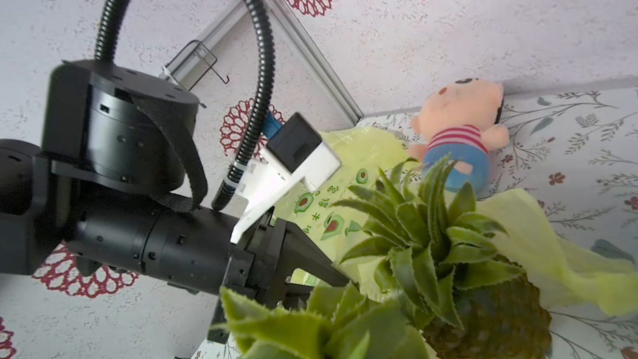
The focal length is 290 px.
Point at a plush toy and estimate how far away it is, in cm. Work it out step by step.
Pixel: (455, 122)
Opposite edges: (420, 111), (498, 148)
Span in pixels = √((498 - 420)² + (148 - 111)²) = 86 px
Real span ≈ 12.5 cm
Depth = focal length · real span / span in pixels = 290 · 12.5 / 86 = 42.2 cm
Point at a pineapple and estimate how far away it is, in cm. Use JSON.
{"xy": [469, 298], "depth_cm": 18.1}
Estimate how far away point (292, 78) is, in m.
0.730
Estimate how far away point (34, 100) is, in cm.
48.2
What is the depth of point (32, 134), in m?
0.488
